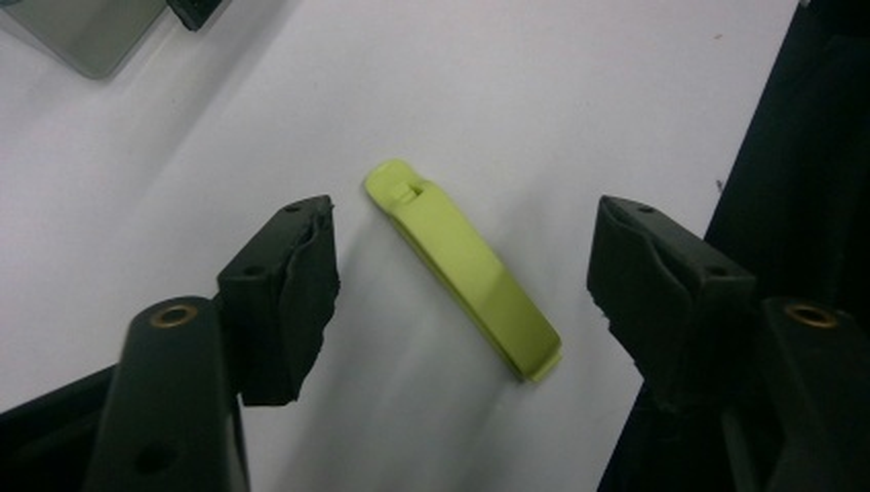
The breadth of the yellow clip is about 1.4 cm.
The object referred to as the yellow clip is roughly 6.6 cm long.
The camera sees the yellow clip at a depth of 10.7 cm.
